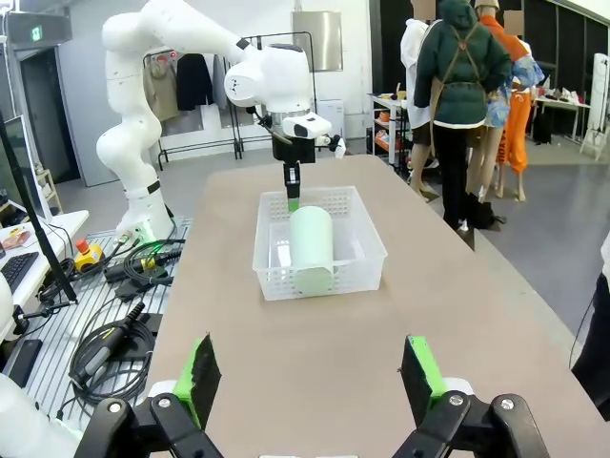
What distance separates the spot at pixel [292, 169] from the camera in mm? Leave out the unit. 669
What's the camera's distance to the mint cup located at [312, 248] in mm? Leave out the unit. 571
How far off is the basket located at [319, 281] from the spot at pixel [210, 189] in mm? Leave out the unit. 595
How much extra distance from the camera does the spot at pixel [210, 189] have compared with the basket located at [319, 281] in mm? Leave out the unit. 457
